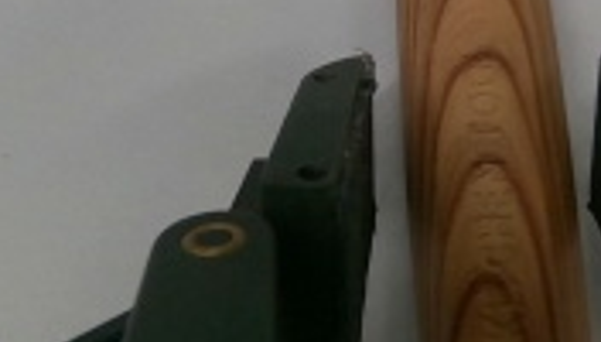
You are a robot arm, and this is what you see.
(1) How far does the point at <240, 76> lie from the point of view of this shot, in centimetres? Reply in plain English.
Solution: The point at <240, 76> lies at roughly 11.9 cm from the camera.
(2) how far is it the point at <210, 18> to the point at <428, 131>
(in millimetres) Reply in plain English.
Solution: The point at <210, 18> and the point at <428, 131> sit about 50 mm from each other.
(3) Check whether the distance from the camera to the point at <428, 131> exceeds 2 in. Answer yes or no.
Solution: Yes.
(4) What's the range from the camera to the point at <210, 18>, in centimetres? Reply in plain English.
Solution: From where the picture was taken, the point at <210, 18> is about 12.0 cm away.
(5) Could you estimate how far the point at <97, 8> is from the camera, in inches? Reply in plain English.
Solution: In camera coordinates, the point at <97, 8> has a depth of 4.9 in.
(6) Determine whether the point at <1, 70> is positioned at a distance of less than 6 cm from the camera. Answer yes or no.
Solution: No.
